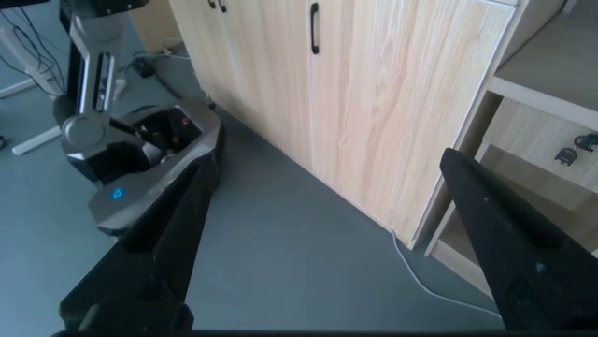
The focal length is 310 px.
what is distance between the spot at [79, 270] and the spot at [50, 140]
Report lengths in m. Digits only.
0.767

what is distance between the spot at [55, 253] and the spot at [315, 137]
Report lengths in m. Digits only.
1.028

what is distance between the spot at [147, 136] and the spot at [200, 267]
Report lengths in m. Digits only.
0.530

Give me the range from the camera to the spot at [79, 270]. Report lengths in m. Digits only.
1.060

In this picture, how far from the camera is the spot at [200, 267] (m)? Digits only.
1.063

